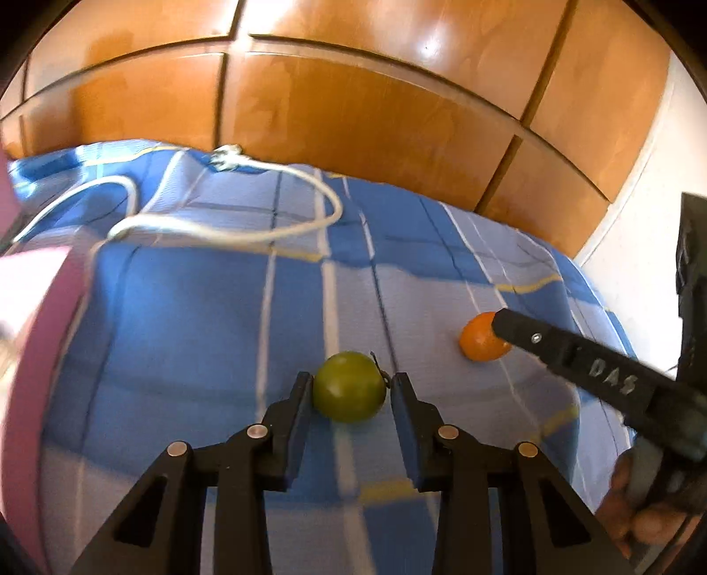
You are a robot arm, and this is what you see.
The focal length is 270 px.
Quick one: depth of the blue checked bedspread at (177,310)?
about 131 millimeters

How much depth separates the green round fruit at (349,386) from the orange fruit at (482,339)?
about 57 millimeters

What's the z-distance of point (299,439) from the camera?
about 82 millimeters

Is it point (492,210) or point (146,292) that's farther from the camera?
point (492,210)

